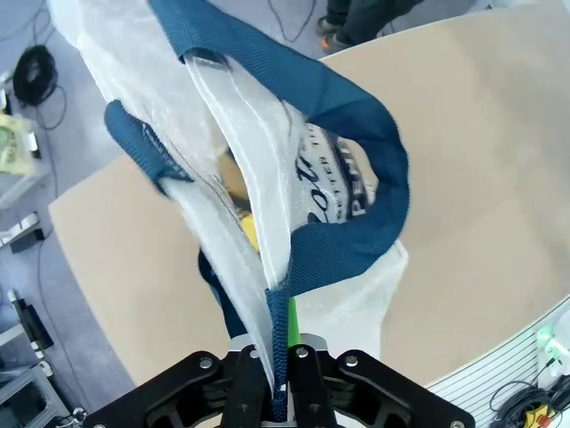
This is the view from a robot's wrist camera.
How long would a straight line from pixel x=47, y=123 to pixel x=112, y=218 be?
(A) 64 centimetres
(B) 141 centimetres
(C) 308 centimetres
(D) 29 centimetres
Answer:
(B) 141 centimetres
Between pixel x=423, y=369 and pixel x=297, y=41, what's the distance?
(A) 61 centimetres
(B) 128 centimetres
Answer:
(B) 128 centimetres
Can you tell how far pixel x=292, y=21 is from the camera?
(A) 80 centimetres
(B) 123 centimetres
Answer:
(B) 123 centimetres
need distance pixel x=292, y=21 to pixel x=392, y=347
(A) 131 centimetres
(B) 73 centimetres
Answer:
(A) 131 centimetres
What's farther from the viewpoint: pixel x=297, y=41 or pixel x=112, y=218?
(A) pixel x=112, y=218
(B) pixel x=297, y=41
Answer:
(B) pixel x=297, y=41
